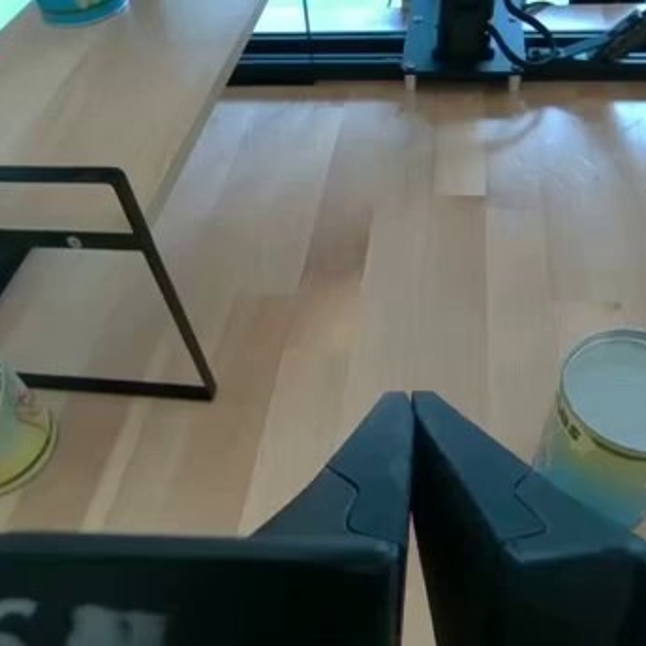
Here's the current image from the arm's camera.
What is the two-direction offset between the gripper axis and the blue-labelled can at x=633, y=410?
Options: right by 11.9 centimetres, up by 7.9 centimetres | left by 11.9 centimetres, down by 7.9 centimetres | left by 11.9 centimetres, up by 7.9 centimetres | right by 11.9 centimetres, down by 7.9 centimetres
right by 11.9 centimetres, down by 7.9 centimetres

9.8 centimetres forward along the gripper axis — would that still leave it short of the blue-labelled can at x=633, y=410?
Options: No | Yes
Yes

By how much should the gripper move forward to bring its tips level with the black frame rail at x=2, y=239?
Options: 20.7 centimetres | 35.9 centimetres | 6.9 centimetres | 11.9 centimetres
20.7 centimetres

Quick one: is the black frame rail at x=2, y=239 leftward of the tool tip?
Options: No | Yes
Yes

